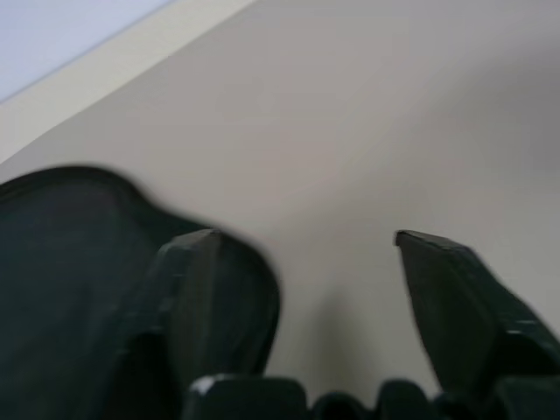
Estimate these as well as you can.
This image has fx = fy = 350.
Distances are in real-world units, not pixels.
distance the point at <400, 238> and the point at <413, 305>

2.2 centimetres

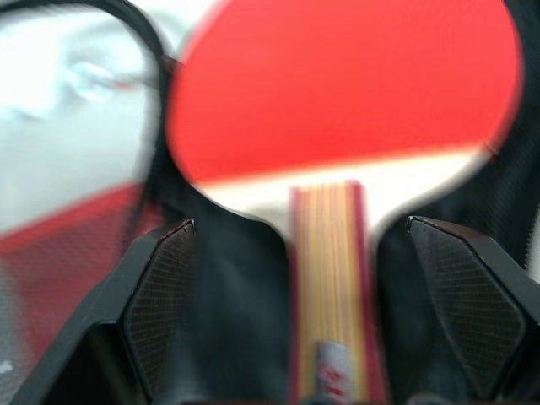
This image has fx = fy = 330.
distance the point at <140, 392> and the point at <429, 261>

8.1 centimetres

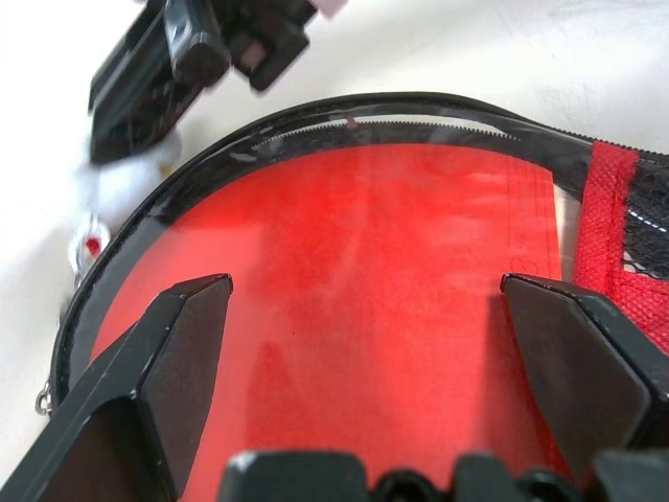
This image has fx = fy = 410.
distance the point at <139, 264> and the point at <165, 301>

7.7 centimetres

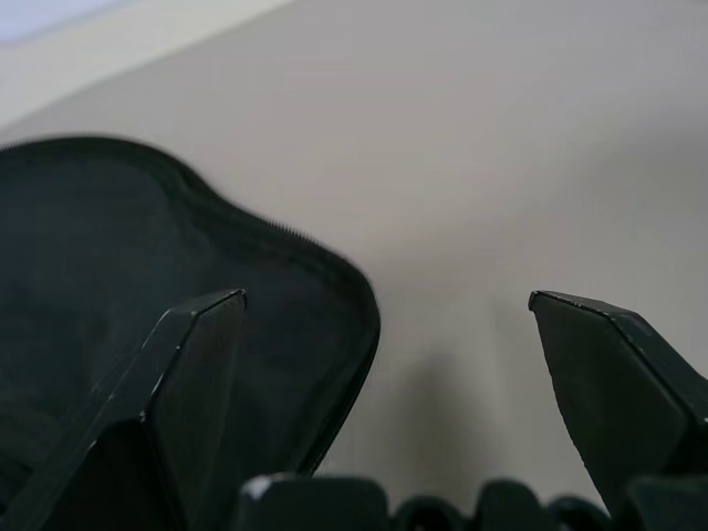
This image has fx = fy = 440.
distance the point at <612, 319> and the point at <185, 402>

7.1 centimetres

